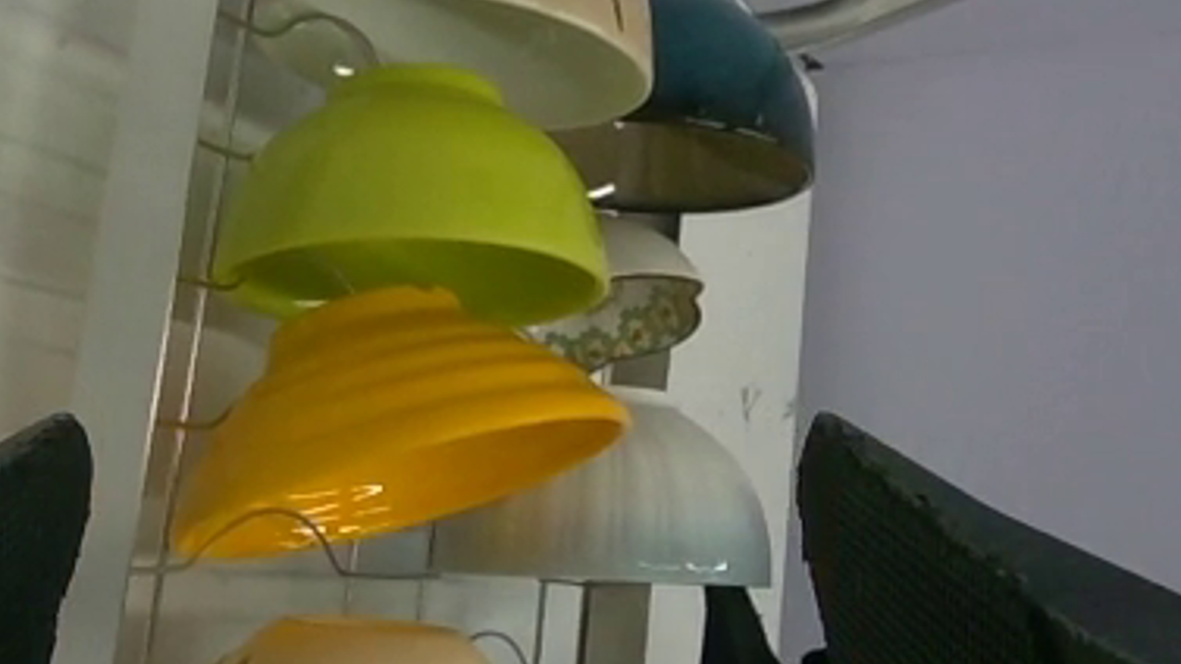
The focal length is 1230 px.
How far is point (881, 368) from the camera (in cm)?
90.0
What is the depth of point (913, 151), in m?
0.920
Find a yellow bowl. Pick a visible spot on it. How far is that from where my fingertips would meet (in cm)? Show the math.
Where the fingertips would meet: pixel (428, 494), depth ≈ 14.8 cm
Yellow bowl: pixel (396, 415), depth ≈ 28.2 cm
Forward = object depth - fingertip depth = 28.2 - 14.8 = 13.4 cm
Right of the fingertips ≈ -1.5 cm
Down from the fingertips ≈ 0.4 cm
Total distance = sqrt(forward^2 + right^2 + down^2) = sqrt(13.4^2 + (-1.5)^2 + 0.4^2) = 13.5 cm
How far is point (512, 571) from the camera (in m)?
0.379
